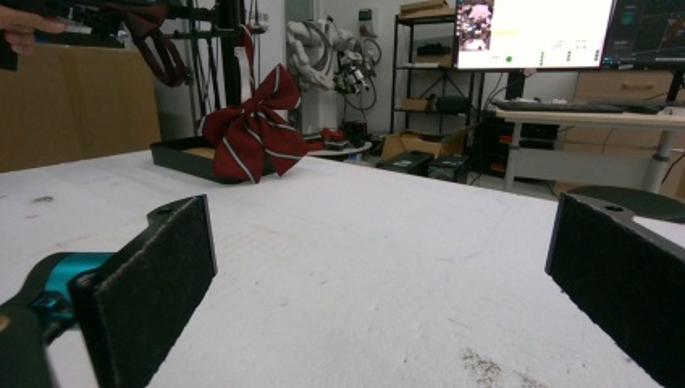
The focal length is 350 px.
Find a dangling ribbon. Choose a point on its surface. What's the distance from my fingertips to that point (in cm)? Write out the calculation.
Where the fingertips would meet: pixel (370, 213), depth: about 11.2 cm
Dangling ribbon: pixel (251, 134), depth: about 44.0 cm
Ahead = object depth - fingertip depth = 44.0 - 11.2 = 32.8 cm
Right of the fingertips: about -12.4 cm
Down from the fingertips: about -7.9 cm
Straight-line distance = sqrt(ahead^2 + right^2 + down^2) = sqrt(32.8^2 + (-12.4)^2 + (-7.9)^2) = 35.9 cm
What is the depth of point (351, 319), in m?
0.20
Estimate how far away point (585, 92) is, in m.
2.06
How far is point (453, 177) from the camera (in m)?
1.74
